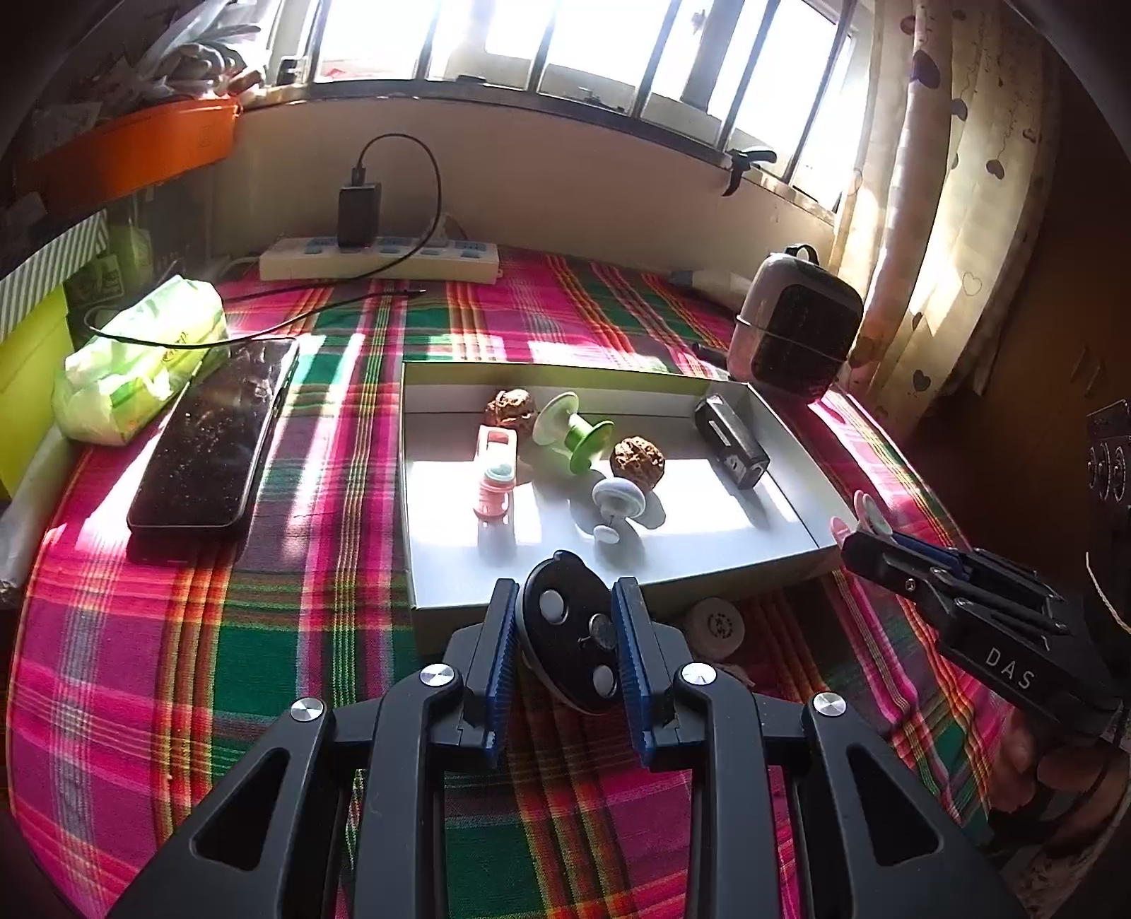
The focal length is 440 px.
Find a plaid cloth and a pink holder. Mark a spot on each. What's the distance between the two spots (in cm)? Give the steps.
Plaid cloth: pixel (319, 563), depth ≈ 16.5 cm
Pink holder: pixel (496, 454), depth ≈ 20.2 cm
Offset in the image plane ≈ 8.8 cm
Depth offset = 20.2 − 16.5 = 3.7 cm
Straight-line distance = √(offset in the image plane² + depth offset²) = √(8.8² + 3.7²) = 9.5 cm
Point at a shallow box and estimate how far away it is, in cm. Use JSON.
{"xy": [705, 537], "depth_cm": 22.8}
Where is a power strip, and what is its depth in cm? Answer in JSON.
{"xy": [312, 256], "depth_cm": 34.0}
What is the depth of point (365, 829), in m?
0.040
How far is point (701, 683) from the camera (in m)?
0.074
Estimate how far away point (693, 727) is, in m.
0.067
